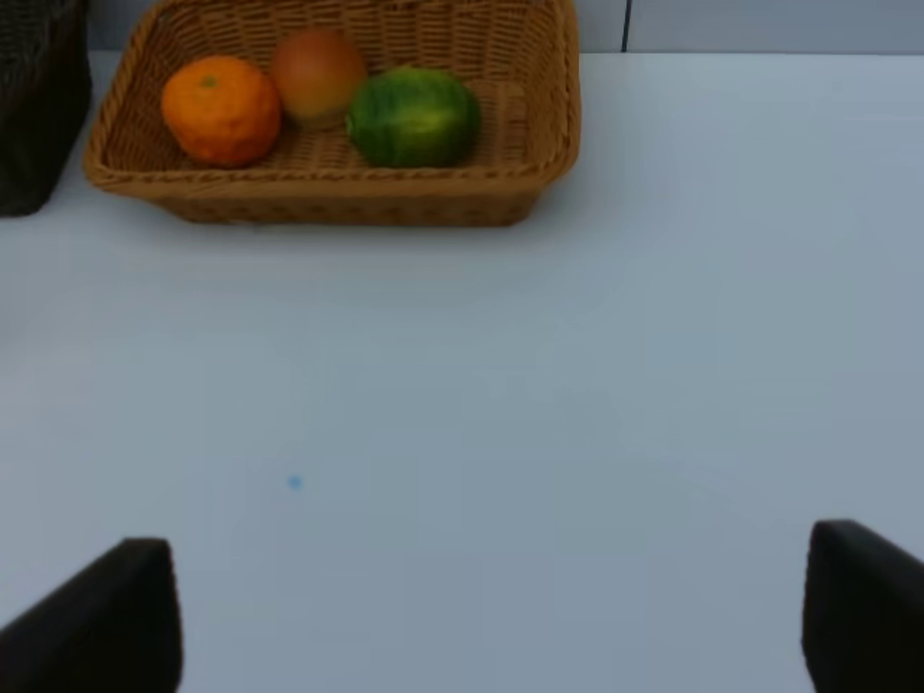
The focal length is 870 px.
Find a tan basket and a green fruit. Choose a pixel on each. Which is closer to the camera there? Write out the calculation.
Tan basket: pixel (511, 49), depth ≈ 62.6 cm
Green fruit: pixel (412, 116), depth ≈ 52.7 cm
Comparison: 52.7 < 62.6
Closer to the camera: green fruit
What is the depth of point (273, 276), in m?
0.541
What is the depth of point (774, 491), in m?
0.433
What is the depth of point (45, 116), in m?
0.571
